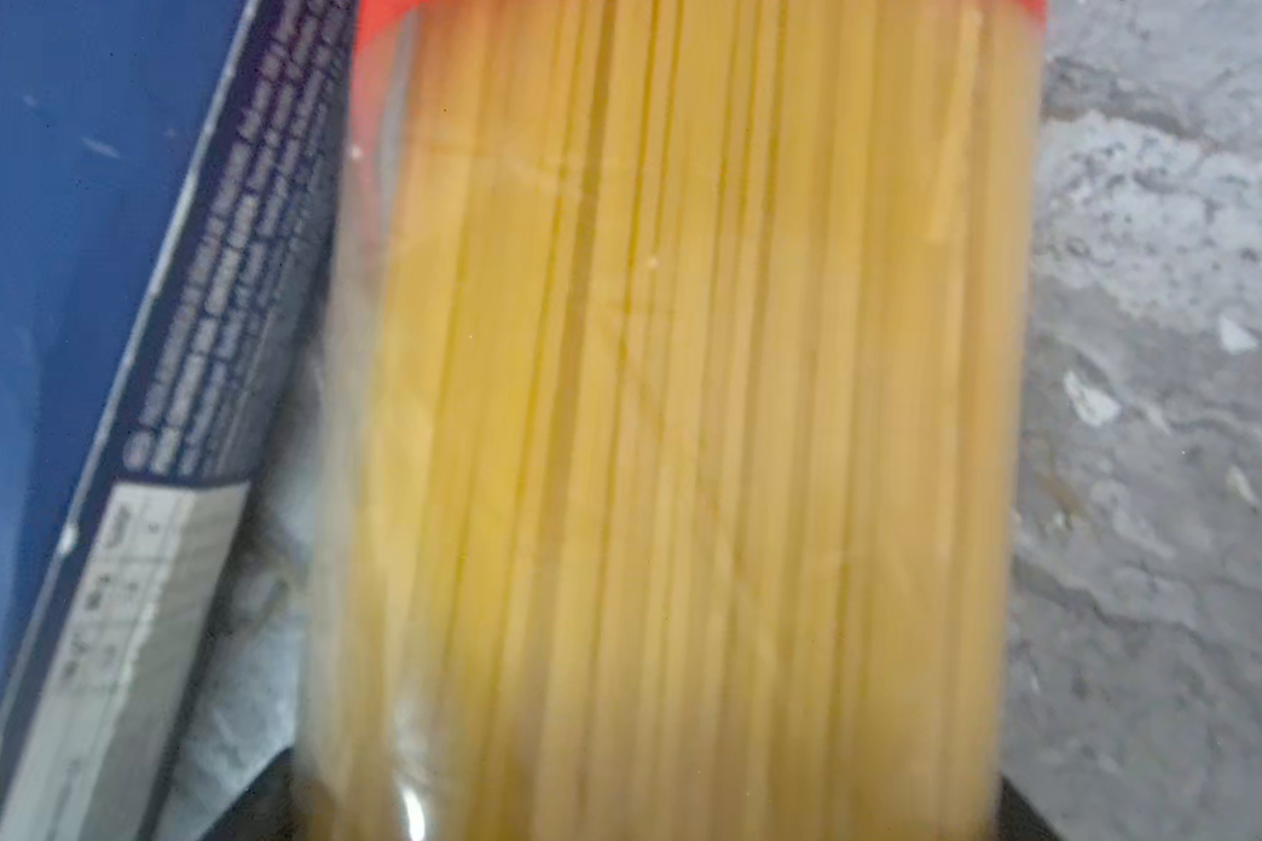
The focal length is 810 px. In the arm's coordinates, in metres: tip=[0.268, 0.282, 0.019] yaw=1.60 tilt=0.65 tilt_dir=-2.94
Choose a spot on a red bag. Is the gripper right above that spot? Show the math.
Red bag: at (707, 369)
Where the gripper would land: (595, 789)
Gap right in the image ≈ 0.014 m
Gap up in the image ≈ 0.043 m
Image right, in the arm's axes = (cos(yaw), sin(yaw)) = (cos(1.60), sin(1.60)) = (-0.029, 1.000)
Image up, in the arm's axes = (-sin(yaw), cos(yaw)) = (-1.000, -0.029)
Move = gap right · image right + gap up · image up = 0.014 · (-0.029, 1.000) + 0.043 · (-1.000, -0.029) = (-0.043, 0.013) m
Target = tip + move = (0.268, 0.282) + (-0.043, 0.013) = (0.225, 0.295) m
Length of the move = √((-0.043)² + 0.013²) = 0.045 m
Lined up (within 0.02 m)? 0.045 ≥ 0.02, so no
